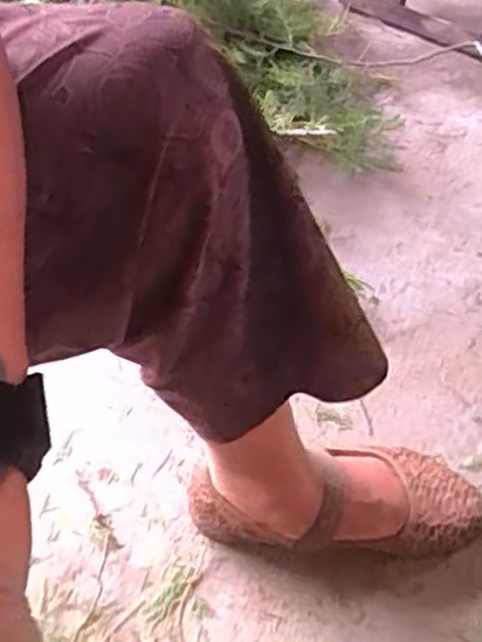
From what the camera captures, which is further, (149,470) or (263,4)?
(263,4)

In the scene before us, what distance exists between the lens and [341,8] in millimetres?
1001

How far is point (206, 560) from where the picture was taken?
1.984ft

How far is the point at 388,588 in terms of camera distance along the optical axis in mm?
599

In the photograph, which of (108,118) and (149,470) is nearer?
(108,118)

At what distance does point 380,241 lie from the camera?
76.7 cm

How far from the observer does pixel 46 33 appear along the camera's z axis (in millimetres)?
282

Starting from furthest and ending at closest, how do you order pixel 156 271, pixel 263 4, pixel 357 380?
1. pixel 263 4
2. pixel 357 380
3. pixel 156 271

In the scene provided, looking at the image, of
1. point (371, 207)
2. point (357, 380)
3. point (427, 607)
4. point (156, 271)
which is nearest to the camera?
point (156, 271)

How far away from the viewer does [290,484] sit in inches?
20.76

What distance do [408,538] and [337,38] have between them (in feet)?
2.20

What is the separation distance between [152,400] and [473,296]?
345 mm

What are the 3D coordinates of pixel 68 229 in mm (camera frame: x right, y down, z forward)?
(-72, -39, 291)

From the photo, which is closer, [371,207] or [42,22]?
[42,22]

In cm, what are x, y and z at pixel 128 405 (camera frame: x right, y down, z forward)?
(-10.3, 7.2, 66.2)

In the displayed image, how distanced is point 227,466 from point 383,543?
142mm

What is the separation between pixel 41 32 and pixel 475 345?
55.0cm

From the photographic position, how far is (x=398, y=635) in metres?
0.58

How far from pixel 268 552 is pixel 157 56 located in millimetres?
445

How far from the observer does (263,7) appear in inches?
34.87

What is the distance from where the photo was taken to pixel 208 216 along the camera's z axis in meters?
0.31

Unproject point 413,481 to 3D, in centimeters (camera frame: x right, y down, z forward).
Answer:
(13.8, 12.4, 59.9)

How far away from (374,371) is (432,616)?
0.25 m
